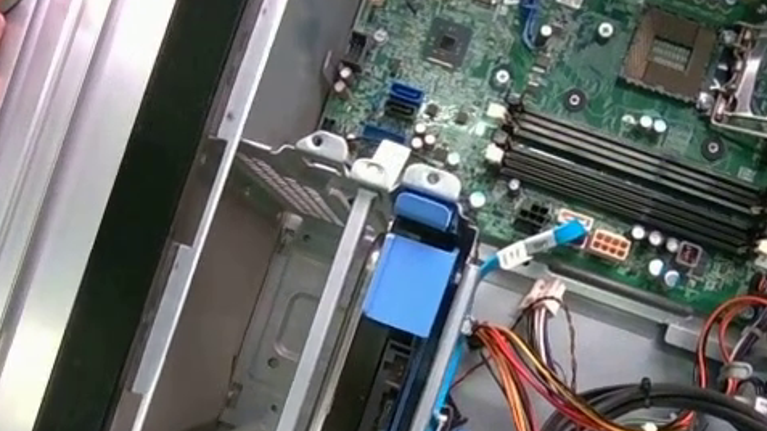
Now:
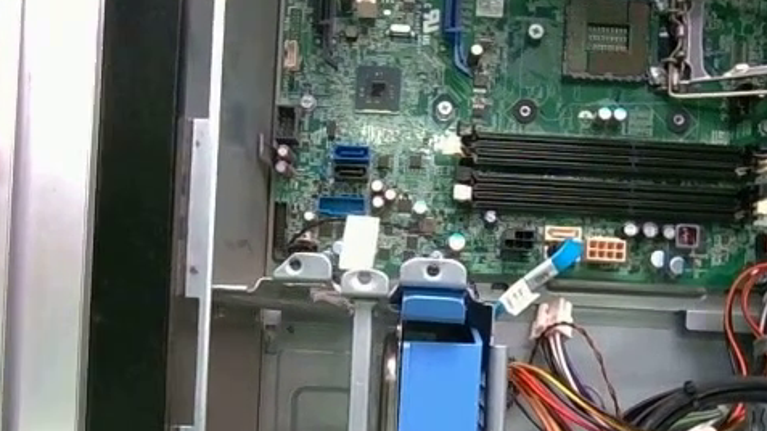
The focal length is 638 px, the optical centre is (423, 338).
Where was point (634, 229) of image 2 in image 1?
[641, 233]
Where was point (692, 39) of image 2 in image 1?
[747, 76]
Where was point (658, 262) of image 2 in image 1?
[655, 271]
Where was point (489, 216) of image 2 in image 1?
[513, 184]
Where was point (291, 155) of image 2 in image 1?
[352, 80]
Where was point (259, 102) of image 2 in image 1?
[337, 22]
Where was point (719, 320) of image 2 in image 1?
[695, 341]
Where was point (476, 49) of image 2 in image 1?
[546, 30]
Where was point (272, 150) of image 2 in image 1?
[336, 70]
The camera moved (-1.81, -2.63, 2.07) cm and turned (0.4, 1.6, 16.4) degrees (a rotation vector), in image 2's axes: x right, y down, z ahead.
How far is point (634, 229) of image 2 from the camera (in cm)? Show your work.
Match in image 1: (641, 233)
Lens distortion: small
With the camera's turn undone = (641, 233) rotated by (-0.4, -1.6, -16.4) degrees = (584, 184)
Disparity in x = 584 - 634 = -50 px
Pixels from centre = 584 - 423 = 161 px
Depth = (focal length * move right - pixels from centre * move ahead) / disparity = (638 * (-1.81) - 161 * 2.07) / (-50) = (-1154.78 - 333.27) / (-50) = -1488.05 / (-50) = 29.8 cm
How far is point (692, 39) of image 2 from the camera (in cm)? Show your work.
Match in image 1: (747, 76)
Lens distortion: small
With the camera's turn undone = (747, 76) rotated by (-0.4, -1.6, -16.4) degrees = (639, 7)
Disparity in x = 639 - 692 = -53 px
Pixels from centre = 639 - 423 = 216 px
Depth = (focal length * move right - pixels from centre * move ahead) / disparity = (638 * (-1.81) - 216 * 2.07) / (-53) = (-1154.78 - 447.12) / (-53) = -1601.9 / (-53) = 30.2 cm
